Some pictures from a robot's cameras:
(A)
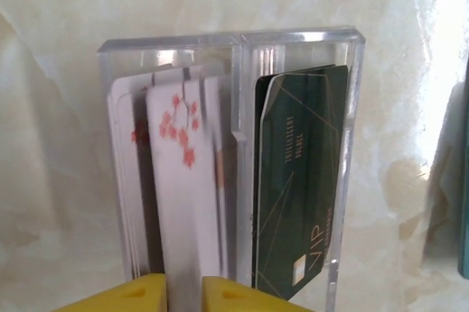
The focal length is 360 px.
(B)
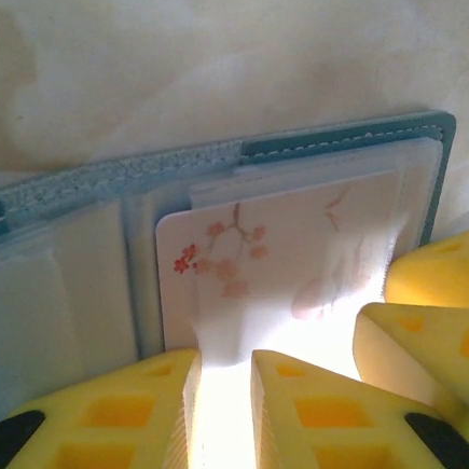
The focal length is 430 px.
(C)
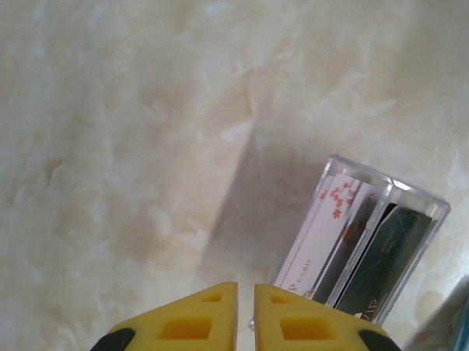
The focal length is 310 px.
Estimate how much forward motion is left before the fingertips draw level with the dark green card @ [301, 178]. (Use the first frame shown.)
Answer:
3.5 centimeters
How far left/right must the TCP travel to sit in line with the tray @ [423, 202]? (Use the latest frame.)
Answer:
right 11.1 centimeters
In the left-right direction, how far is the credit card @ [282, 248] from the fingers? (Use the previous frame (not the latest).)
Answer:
right 1.2 centimeters
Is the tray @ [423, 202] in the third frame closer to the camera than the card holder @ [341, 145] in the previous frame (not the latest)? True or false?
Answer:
false
